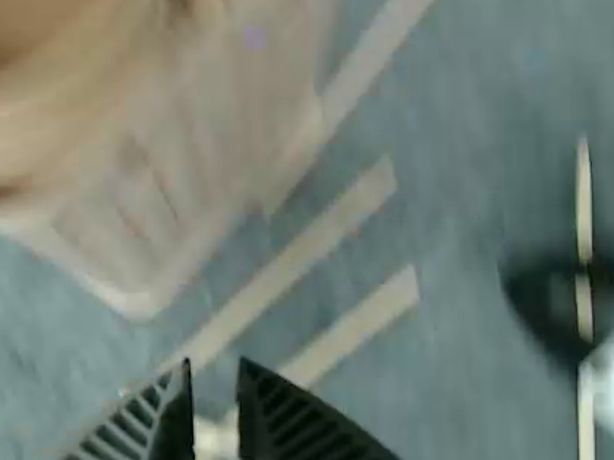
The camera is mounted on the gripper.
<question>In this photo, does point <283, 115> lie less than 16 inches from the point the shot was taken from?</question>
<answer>Yes.</answer>
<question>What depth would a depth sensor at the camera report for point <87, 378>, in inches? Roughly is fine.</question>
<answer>10 inches.</answer>
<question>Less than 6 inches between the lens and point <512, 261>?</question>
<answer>No.</answer>
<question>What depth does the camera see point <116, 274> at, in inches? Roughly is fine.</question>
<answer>10 inches.</answer>
